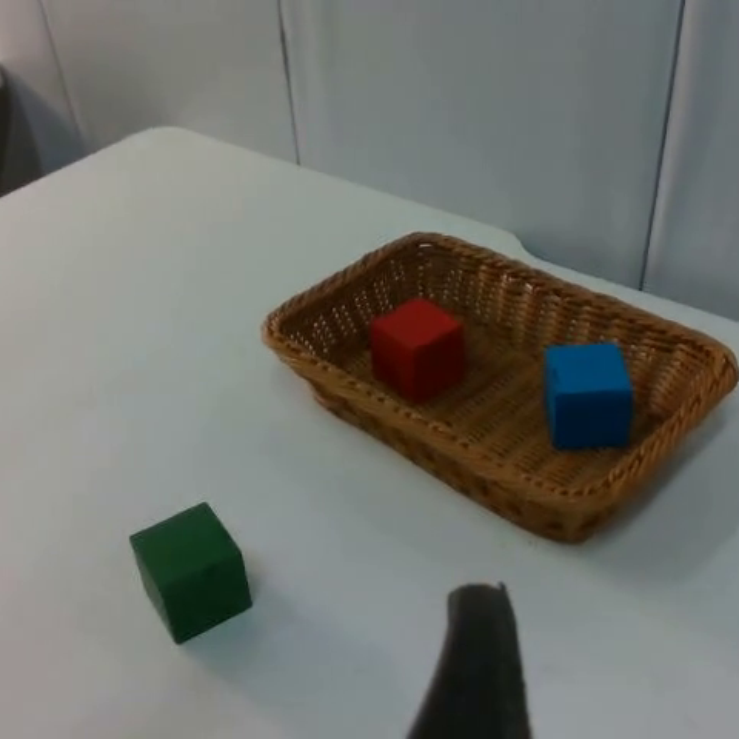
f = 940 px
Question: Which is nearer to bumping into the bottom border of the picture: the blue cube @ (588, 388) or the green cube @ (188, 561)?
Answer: the green cube

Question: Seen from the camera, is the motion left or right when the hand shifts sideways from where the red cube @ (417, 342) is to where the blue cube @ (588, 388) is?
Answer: right

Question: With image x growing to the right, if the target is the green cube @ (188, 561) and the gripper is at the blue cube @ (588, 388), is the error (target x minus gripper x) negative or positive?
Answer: negative

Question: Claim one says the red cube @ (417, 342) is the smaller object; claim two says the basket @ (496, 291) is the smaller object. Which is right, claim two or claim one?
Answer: claim one

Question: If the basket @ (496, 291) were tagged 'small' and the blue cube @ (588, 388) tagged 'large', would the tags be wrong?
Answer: yes

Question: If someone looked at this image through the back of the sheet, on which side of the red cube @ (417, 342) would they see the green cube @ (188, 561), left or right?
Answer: right

